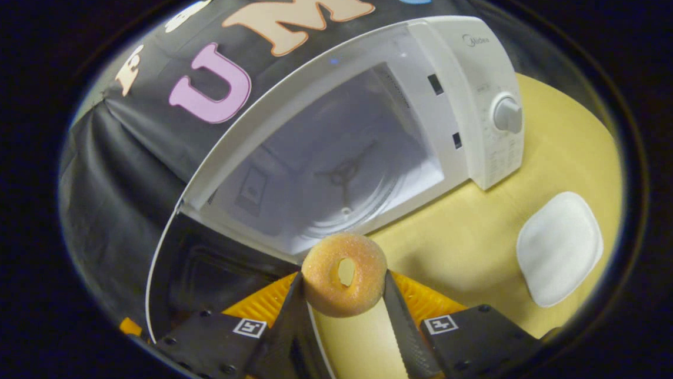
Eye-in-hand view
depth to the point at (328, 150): 36.7 cm
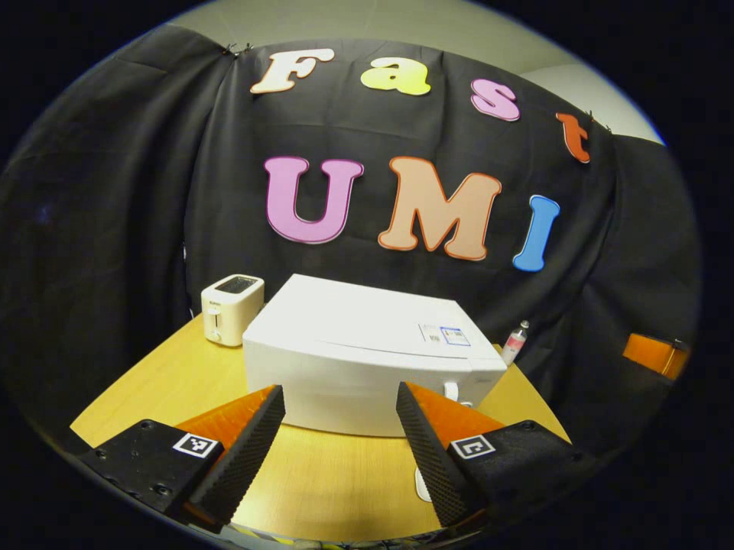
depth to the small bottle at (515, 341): 63.9 cm
